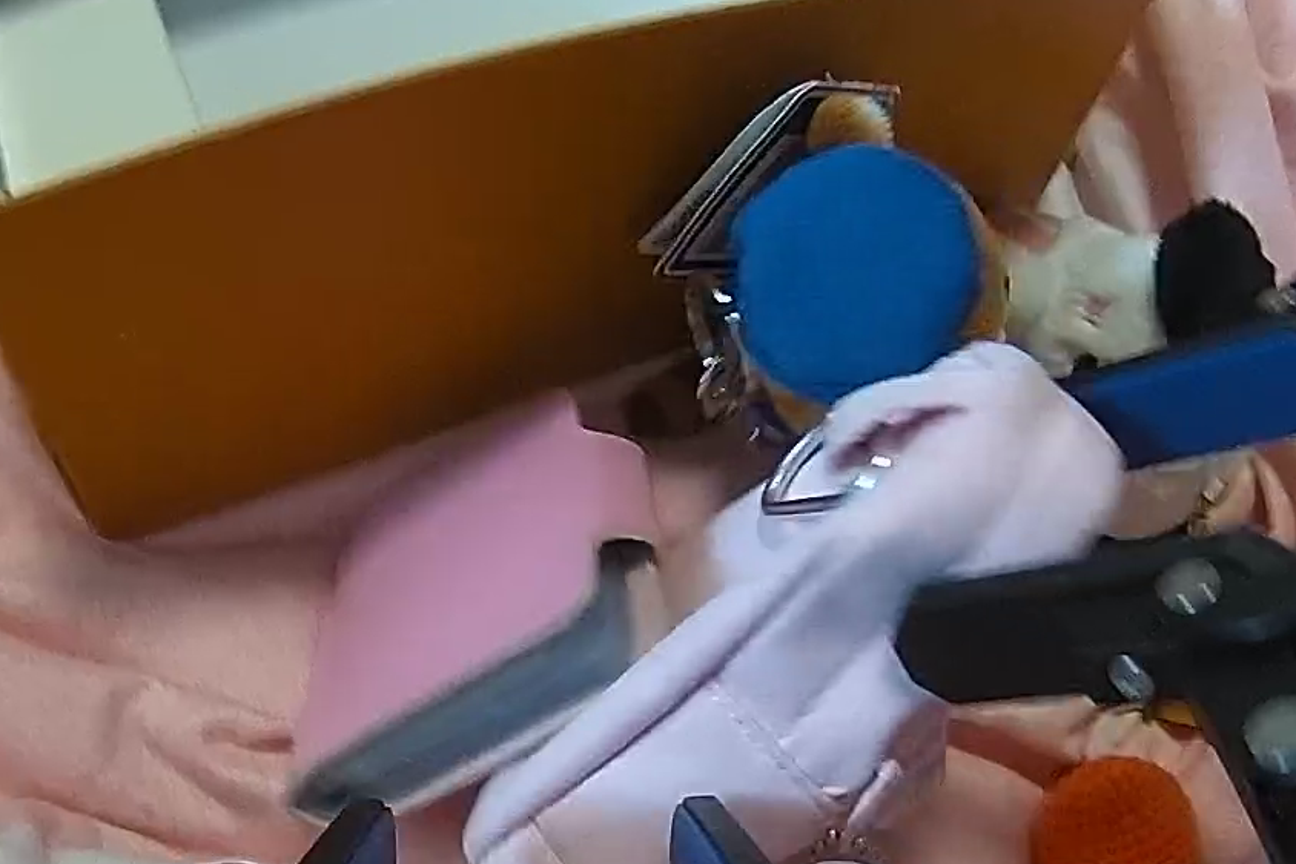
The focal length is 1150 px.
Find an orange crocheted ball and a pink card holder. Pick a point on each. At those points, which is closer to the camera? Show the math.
Orange crocheted ball: at (1118, 823), depth: about 24.1 cm
Pink card holder: at (484, 586), depth: about 21.6 cm
Compare the depths: 21.6 < 24.1
Closer to the camera: pink card holder
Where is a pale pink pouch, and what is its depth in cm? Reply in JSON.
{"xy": [852, 586], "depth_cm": 15.9}
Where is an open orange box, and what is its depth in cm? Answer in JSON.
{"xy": [469, 264], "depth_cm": 23.6}
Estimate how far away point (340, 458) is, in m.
0.276
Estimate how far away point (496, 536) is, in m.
0.228
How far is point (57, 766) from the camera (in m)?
0.217
